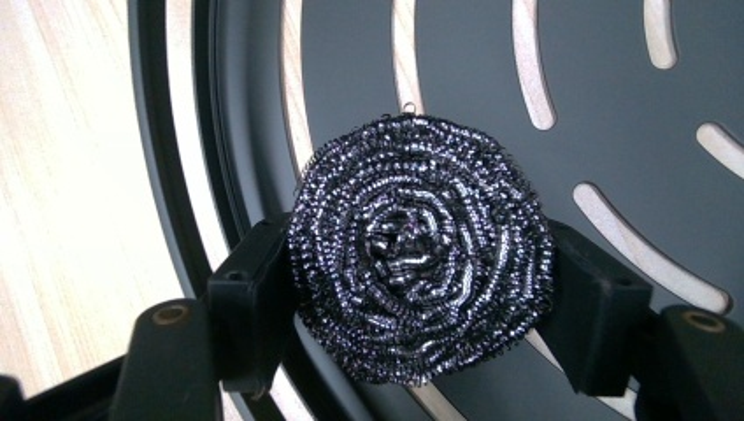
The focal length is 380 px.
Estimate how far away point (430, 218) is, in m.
0.064
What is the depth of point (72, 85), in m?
0.149
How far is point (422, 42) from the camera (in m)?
0.131
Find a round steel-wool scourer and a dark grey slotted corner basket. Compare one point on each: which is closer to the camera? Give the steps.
Round steel-wool scourer: pixel (420, 241), depth ≈ 6.4 cm
Dark grey slotted corner basket: pixel (634, 109), depth ≈ 12.3 cm
Comparison: 6.4 < 12.3
Closer: round steel-wool scourer
